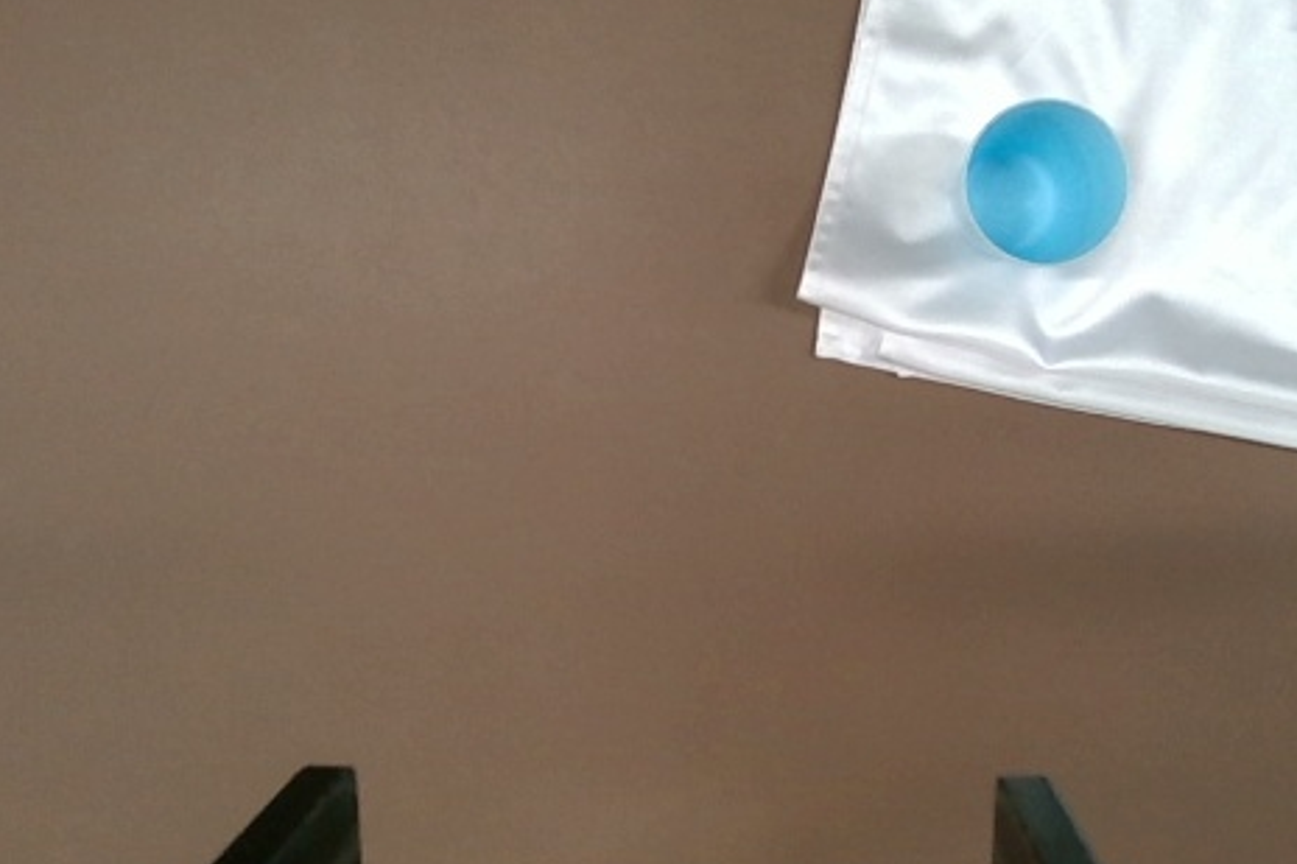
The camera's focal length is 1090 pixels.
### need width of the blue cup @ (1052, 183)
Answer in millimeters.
That'd be about 74 millimeters.

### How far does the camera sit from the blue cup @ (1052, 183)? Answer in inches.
19.5 inches or so.

